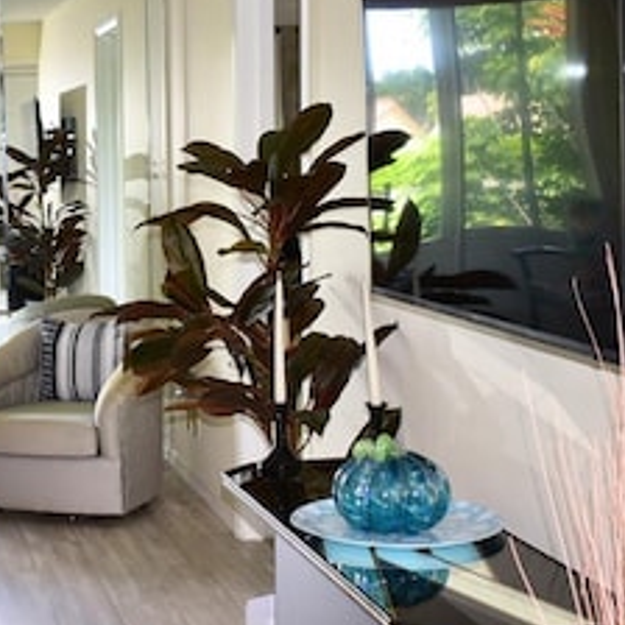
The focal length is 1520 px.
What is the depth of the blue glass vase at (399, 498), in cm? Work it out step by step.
Opposite edges: (331, 496), (452, 496)
True size ≈ 23.9 cm
Size in the image = 452 - 331 = 121 px
Depth = focal length * true size / size in the image = 1520 * 23.9 / 121 = 300.2 cm
